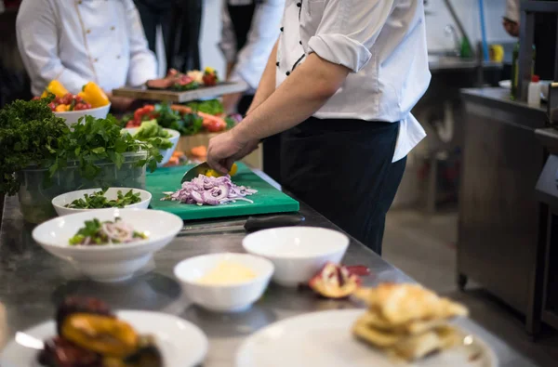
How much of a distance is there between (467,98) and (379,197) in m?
1.81

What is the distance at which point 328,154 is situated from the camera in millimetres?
2010

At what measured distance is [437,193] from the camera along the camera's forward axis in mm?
5324

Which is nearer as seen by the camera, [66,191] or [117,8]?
[66,191]

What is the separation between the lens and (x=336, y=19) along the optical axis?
1685mm

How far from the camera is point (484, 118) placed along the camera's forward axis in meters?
3.49

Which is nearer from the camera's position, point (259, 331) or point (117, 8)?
point (259, 331)

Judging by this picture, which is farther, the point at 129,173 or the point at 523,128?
the point at 523,128

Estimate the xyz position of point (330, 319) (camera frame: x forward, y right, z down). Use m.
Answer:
(1.02, 0.08, 0.20)

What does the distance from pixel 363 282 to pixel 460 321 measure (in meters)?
0.24

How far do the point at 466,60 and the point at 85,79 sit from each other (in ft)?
10.3

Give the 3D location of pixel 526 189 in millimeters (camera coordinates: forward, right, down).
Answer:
(3158, 1143, 26)

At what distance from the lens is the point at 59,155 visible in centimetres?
162

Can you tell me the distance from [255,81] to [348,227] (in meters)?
2.49

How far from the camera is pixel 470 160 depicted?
3.66 metres

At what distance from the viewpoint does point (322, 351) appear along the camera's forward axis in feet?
3.10

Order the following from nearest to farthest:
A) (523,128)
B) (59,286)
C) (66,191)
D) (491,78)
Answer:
(59,286) < (66,191) < (523,128) < (491,78)

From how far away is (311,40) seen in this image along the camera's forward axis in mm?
1686

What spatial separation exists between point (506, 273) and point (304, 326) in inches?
102

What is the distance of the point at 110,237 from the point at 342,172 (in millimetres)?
947

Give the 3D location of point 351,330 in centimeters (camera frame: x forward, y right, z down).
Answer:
(99, 10, 21)

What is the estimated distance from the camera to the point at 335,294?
114 centimetres

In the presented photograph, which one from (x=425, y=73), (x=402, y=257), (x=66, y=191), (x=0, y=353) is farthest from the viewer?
(x=402, y=257)
